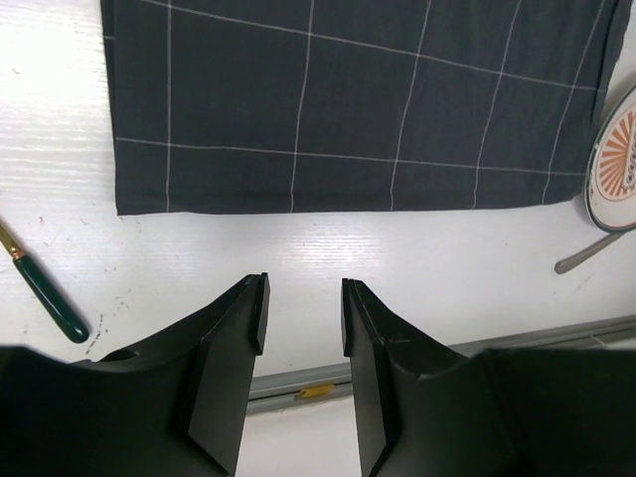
The distance from the camera to the mat at <347, 110> is 32.2 centimeters.
The distance from the camera to the plate at <615, 163> is 46.9 centimeters.
The distance from the camera to the fork handle at <45, 294> is 28.8 centimeters.
The distance from the camera to the point at <387, 287> is 41.8 centimeters.
The distance from the camera to the point at <221, 143> is 29.6 centimeters.
The distance from the camera to the point at <275, 400> is 42.1 centimeters.
Seen from the camera, the point at <408, 104> lies at a depth of 34.0 centimeters.
